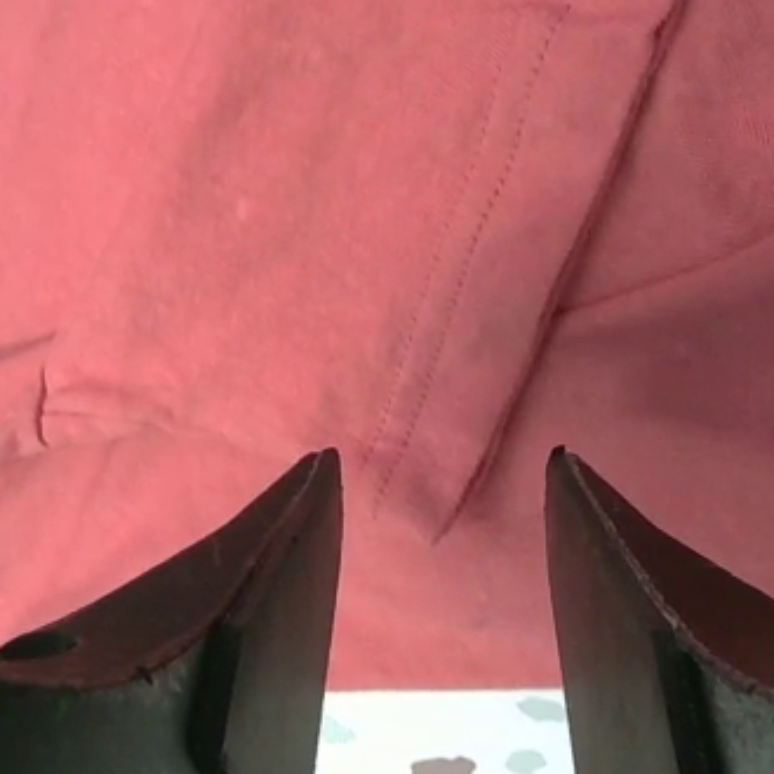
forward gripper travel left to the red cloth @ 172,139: 7.0 cm
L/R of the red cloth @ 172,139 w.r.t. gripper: left
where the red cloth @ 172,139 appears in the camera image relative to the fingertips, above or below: above
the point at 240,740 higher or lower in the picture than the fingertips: lower
